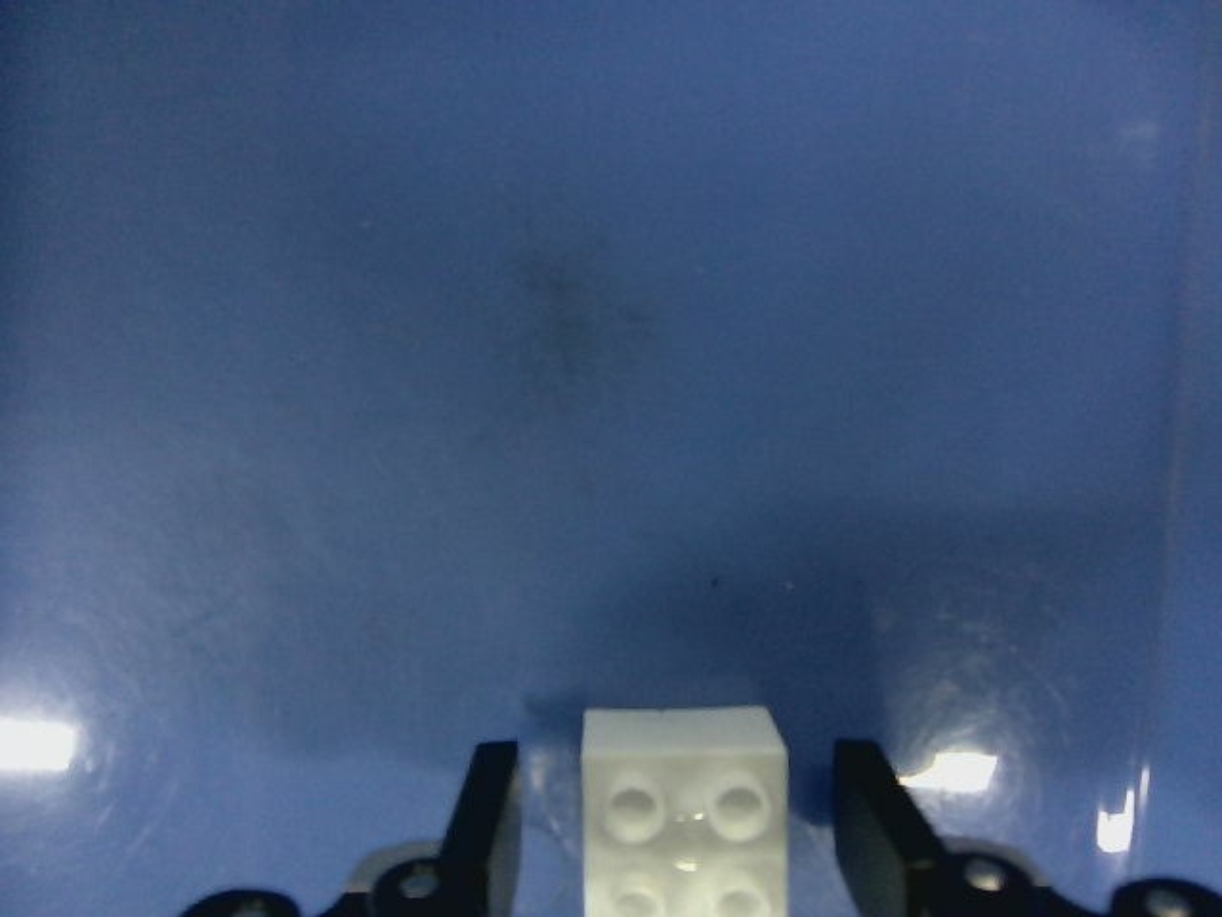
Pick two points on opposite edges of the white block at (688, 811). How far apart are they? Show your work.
Actual size ≈ 3.5 cm
Endpoints: (585, 811), (785, 811)
Size in the image = 785 − 585 = 200 px
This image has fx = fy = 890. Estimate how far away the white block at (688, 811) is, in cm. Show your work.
Distance = focal length × actual size / size in the image = 890 × 3.5 / 200 = 15.6 cm
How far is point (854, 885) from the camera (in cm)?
14.4
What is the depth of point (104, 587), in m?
0.171
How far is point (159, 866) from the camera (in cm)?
17.5
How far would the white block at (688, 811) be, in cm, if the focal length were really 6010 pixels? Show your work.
Distance = focal length × actual size / size in the image = 6010 × 3.5 / 200 = 105.2 cm
